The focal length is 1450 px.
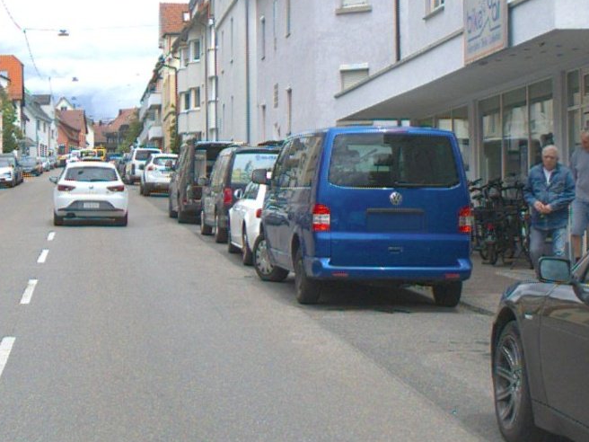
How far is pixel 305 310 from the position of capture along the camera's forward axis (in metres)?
15.7

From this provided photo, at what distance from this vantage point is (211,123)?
3140 inches

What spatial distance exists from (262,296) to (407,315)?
8.32 feet

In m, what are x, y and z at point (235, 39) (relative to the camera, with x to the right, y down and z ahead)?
(-2.48, -7.32, 61.34)

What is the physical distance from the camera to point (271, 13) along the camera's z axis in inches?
1980

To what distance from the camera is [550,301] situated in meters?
8.03

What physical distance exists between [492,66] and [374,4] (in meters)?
19.3

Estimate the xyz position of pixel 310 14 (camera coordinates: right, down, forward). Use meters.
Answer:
(0.44, -5.70, 42.21)

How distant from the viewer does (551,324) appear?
26.3ft

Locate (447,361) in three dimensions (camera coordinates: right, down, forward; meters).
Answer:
(1.20, 1.06, 11.82)

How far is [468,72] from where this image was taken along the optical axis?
2145 centimetres

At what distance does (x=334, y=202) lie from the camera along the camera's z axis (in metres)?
16.0

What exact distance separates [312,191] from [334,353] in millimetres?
4355

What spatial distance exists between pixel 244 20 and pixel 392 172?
4463 cm

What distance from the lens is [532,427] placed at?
844 cm

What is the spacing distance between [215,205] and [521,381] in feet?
69.4

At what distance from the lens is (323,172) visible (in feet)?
52.6
